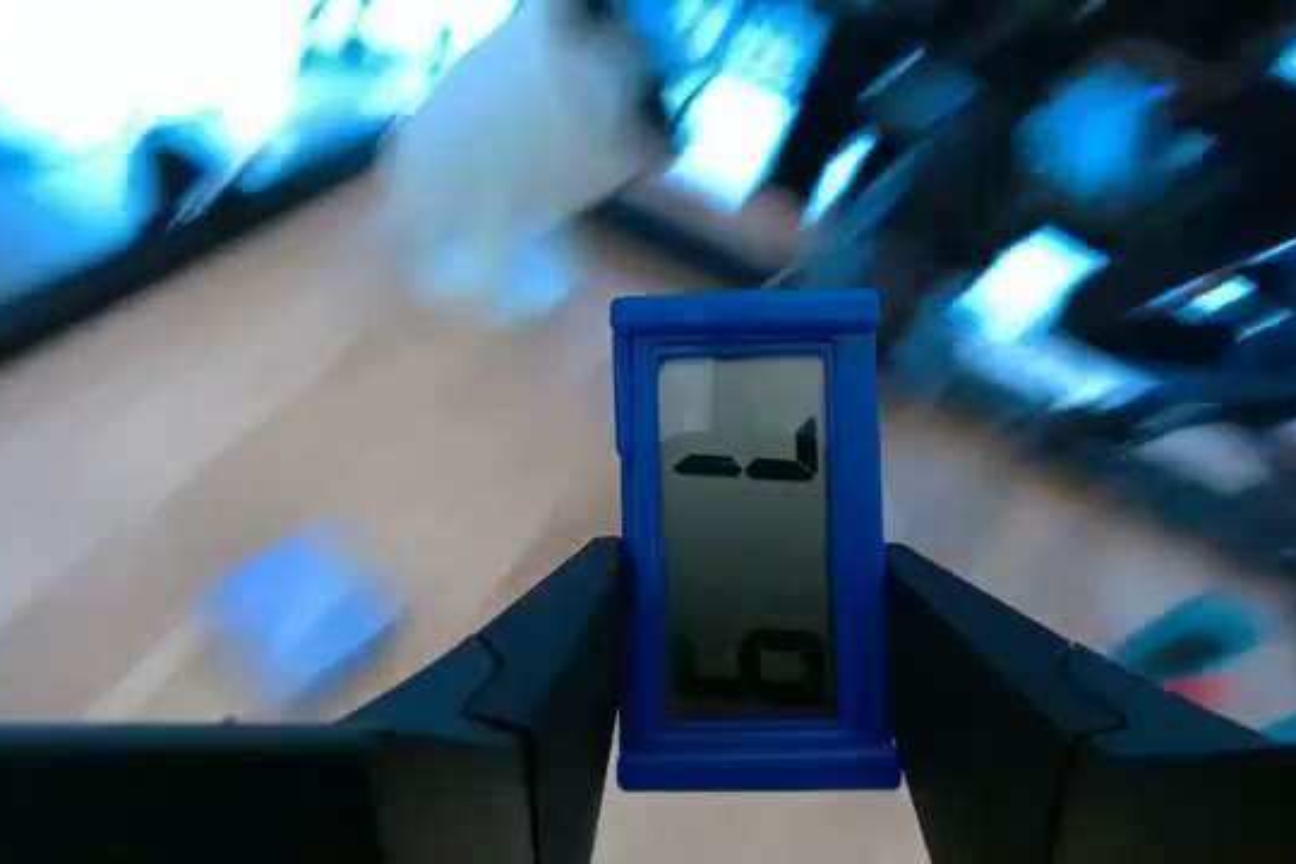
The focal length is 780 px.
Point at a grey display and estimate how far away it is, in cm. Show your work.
Position in the image: (742, 406)
Edges: (740, 359), (750, 716)
Apparent size = sqrt((750 - 740)^2 + (716 - 359)^2) = 357 px
Real size ≈ 4.4 cm
Depth = focal length * real size / apparent size = 780 * 4.4 / 357 = 9.6 cm
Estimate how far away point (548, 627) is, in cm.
7.7
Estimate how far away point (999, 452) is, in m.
0.552
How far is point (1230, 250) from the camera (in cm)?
22.5
